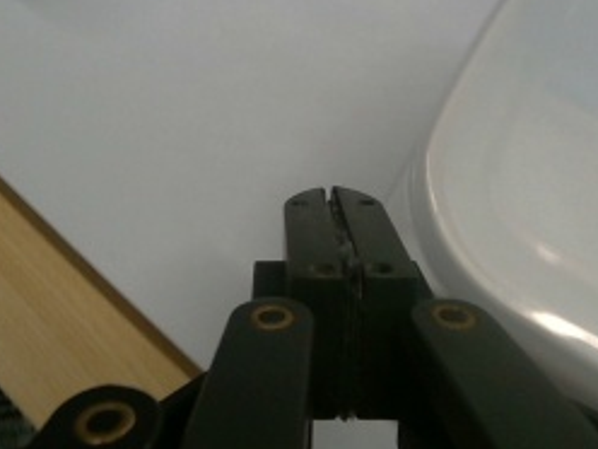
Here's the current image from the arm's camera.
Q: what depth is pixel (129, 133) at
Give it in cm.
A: 18.2 cm or so.
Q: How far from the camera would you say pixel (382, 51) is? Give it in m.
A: Depth: 0.190 m.
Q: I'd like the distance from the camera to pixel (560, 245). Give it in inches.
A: 6.7 in from the camera.
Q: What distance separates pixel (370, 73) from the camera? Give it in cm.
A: 18.7 cm or so.
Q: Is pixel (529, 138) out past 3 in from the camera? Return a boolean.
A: True
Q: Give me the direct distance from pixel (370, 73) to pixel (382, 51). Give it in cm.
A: About 1.1 cm, straight-line.
